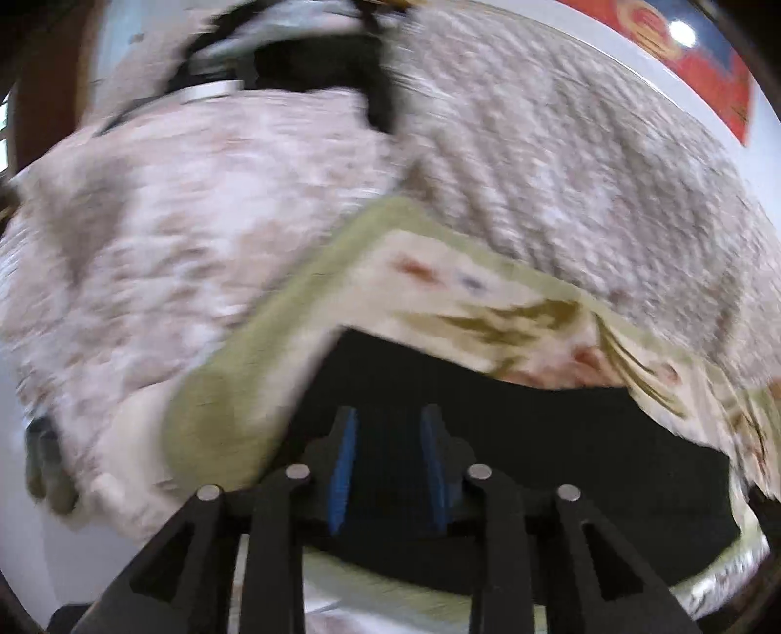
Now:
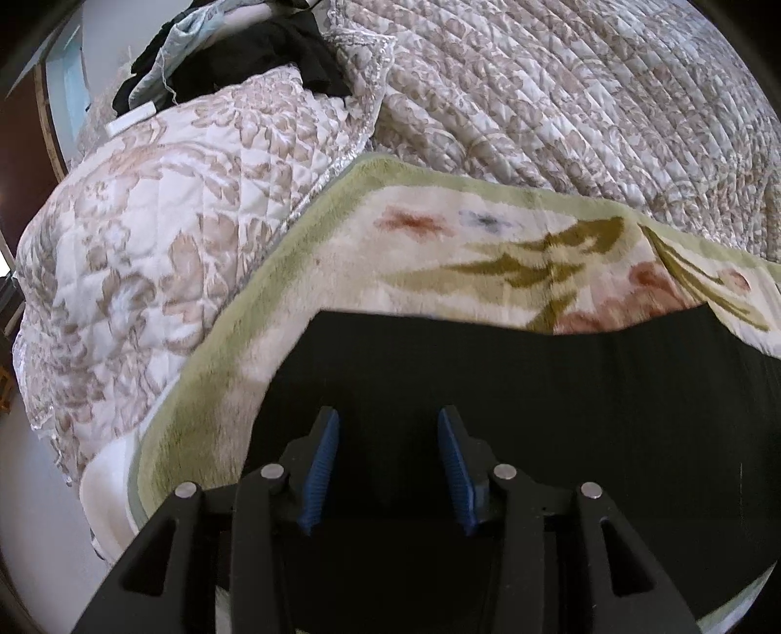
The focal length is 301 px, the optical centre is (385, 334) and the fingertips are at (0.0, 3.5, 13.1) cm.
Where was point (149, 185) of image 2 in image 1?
[233, 174]
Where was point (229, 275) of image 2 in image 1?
[275, 273]
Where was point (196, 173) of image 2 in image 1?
[270, 177]
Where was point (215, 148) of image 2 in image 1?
[288, 158]
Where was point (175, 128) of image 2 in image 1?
[258, 126]
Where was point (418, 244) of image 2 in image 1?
[419, 290]
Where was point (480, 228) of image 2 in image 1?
[466, 288]
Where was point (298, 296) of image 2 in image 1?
[326, 309]
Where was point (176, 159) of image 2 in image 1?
[258, 158]
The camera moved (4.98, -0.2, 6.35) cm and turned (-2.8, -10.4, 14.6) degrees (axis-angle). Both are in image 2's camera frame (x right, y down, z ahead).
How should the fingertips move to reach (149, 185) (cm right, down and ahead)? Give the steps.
Match in image 1: (233, 174)
Lens distortion: too large to triangulate
Depth ≈ 13.7 cm
Right of the camera ≈ -16.0 cm
Down from the camera ≈ -10.1 cm
From the fingertips = (right, down, depth) − fingertips = (-16.0, -10.1, 13.7) − (0.0, 3.5, 13.1) = (-16.0, -13.6, 0.6) cm
Between the fingers? no
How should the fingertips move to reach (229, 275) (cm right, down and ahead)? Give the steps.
Match in image 1: (275, 273)
Lens distortion: too large to triangulate
Depth ≈ 19.8 cm
Right of the camera ≈ -11.6 cm
Down from the camera ≈ -4.4 cm
From the fingertips = (right, down, depth) − fingertips = (-11.6, -4.4, 19.8) − (0.0, 3.5, 13.1) = (-11.6, -7.9, 6.7) cm
Between the fingers? no
